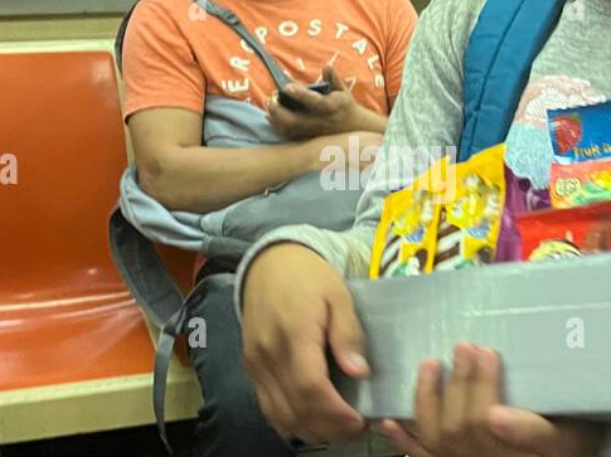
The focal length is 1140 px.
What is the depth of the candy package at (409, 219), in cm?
58.9
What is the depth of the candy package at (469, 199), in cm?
55.9
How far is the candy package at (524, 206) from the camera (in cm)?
56.5
